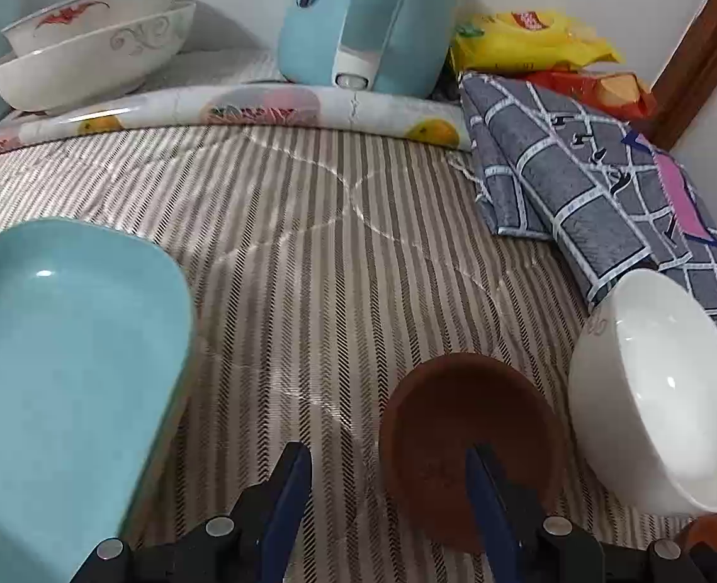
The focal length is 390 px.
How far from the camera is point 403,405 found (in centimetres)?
12.3

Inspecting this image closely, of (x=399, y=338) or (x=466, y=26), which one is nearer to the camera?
(x=399, y=338)

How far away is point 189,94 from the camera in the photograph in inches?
8.95

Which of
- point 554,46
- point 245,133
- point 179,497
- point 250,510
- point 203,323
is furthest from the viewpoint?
point 554,46

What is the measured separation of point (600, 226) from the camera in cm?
17.1

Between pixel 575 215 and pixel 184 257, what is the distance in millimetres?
200

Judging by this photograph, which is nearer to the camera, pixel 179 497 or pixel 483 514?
pixel 483 514

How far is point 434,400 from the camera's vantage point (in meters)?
0.13

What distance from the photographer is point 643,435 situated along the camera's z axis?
3.83 inches

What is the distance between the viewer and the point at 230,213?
0.20 m

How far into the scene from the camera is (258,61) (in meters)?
0.34

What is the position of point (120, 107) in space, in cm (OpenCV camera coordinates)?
(-17.2, -14.0, 21.9)

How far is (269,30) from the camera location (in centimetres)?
35.2

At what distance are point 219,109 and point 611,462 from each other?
296mm

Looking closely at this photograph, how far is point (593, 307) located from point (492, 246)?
71 millimetres

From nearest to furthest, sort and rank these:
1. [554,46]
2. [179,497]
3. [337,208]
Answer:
1. [179,497]
2. [337,208]
3. [554,46]

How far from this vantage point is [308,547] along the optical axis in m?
0.11

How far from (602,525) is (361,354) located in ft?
0.47

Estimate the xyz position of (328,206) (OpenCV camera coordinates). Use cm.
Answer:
(-1.7, -4.8, 21.5)

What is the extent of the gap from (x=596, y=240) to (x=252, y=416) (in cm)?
18.2

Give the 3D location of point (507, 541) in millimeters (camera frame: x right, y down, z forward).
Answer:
(30, 50, 62)

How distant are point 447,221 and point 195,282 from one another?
14.6 cm

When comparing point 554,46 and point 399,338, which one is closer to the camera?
point 399,338
